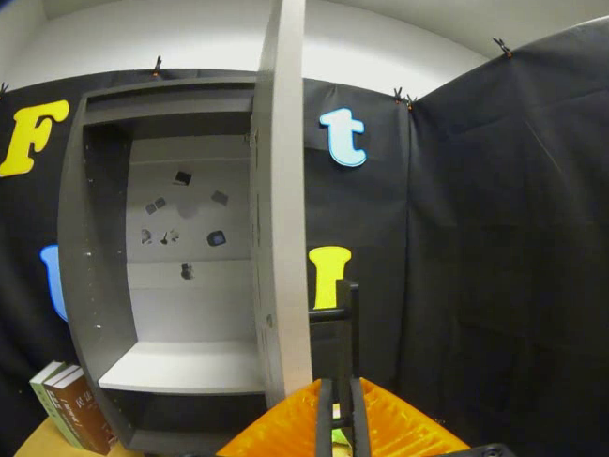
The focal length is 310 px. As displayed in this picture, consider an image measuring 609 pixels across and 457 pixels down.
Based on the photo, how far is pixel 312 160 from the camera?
1110 mm

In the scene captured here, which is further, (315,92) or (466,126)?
(315,92)

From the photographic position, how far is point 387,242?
1.21 metres

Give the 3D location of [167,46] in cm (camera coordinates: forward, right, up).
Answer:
(93.1, -57.0, 84.2)

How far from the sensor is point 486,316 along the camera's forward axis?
0.82m

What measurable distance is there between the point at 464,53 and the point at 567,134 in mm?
1508

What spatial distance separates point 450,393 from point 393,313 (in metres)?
0.47

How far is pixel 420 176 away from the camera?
1.20 metres

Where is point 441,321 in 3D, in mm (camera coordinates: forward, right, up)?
(1088, 543, -422)

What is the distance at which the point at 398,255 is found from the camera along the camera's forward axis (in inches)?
48.03

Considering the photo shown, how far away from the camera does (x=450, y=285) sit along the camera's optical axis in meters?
1.02

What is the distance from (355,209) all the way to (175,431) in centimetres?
102.1

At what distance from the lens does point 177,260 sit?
0.74 m

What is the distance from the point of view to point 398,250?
48.03 inches

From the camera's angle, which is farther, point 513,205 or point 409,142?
point 409,142

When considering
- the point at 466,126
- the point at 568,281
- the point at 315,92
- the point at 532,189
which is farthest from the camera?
the point at 315,92

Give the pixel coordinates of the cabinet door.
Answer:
(282,211)

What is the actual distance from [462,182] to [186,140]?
0.88 metres
